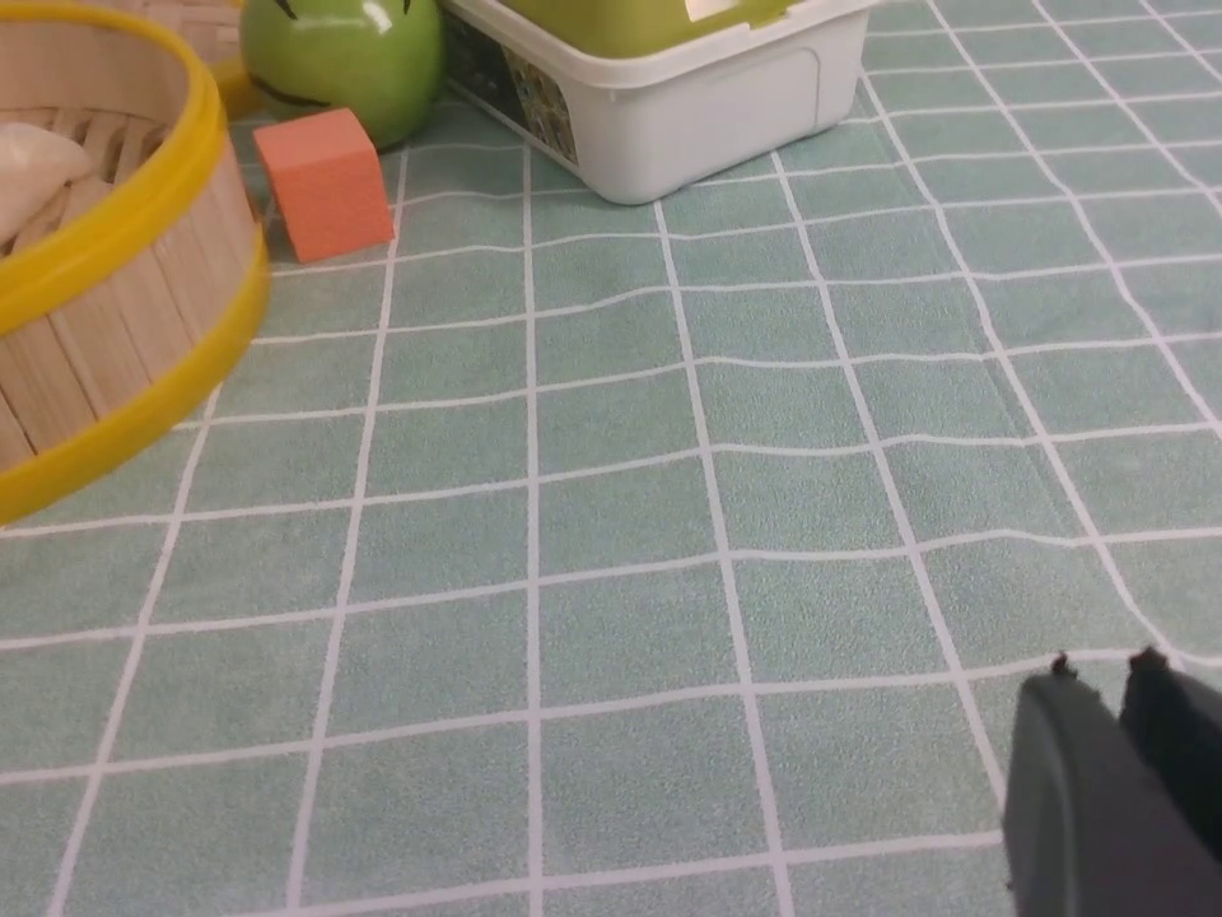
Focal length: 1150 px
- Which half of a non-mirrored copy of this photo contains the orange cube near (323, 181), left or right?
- Left.
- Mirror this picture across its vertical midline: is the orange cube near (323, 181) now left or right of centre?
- Right.
